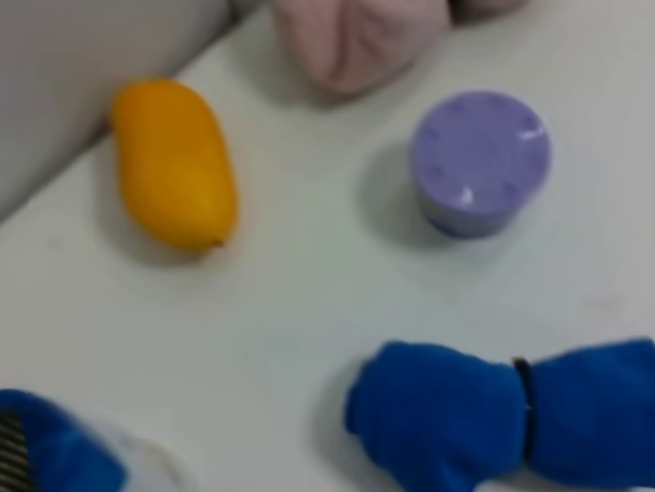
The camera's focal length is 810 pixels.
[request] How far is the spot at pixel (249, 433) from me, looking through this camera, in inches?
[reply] About 17 in.
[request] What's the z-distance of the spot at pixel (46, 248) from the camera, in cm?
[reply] About 48 cm.
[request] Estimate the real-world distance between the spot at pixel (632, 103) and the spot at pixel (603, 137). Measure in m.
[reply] About 0.03 m.
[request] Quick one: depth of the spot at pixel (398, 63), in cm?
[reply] About 46 cm.
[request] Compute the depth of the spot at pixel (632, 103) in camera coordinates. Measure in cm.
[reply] About 50 cm.
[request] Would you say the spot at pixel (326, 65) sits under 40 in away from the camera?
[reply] Yep.
